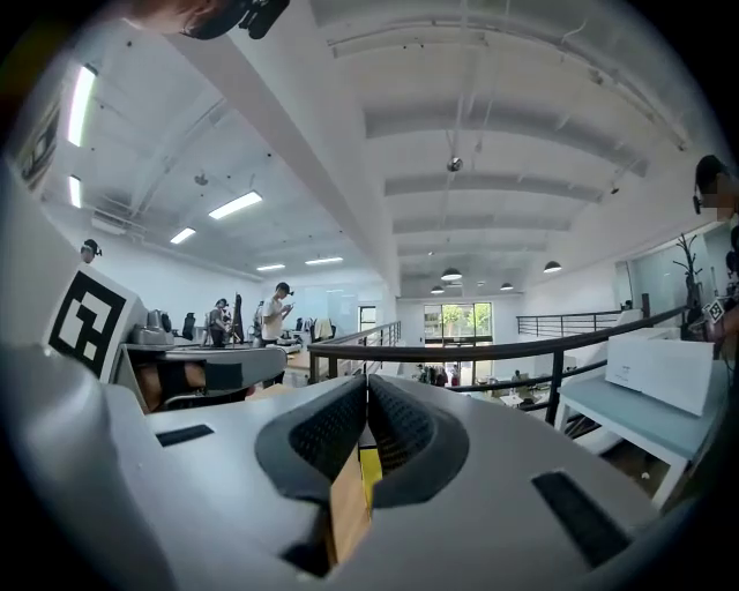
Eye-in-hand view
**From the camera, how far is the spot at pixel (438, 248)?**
Estimated at 18.2 ft.

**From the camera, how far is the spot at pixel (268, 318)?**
Estimated at 7.0 ft.

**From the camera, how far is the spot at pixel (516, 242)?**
Estimated at 15.5 ft.

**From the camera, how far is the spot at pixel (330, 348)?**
Estimated at 3.3 ft.

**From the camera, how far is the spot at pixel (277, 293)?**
Estimated at 7.5 ft.

